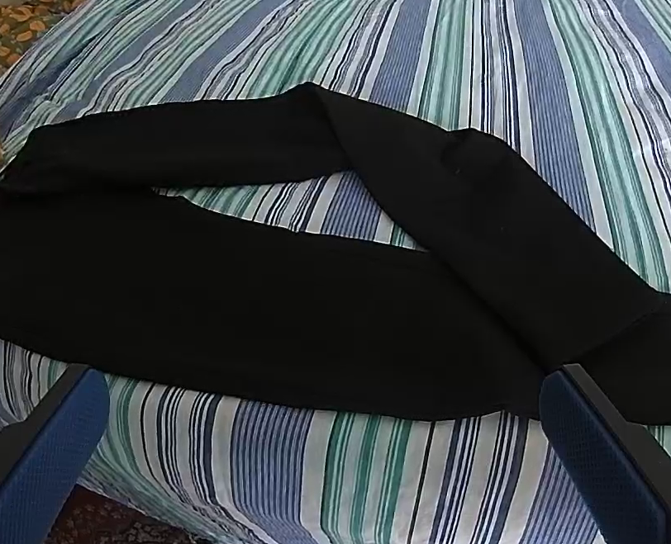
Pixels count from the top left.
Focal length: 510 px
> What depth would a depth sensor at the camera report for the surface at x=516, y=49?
673 mm, roughly.
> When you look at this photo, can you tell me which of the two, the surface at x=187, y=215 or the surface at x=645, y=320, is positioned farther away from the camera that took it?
It would be the surface at x=187, y=215.
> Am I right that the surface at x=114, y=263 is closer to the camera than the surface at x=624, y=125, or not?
yes
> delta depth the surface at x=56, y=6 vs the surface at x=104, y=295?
575 mm more distance.
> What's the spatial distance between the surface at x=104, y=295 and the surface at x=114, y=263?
The distance is about 34 mm.
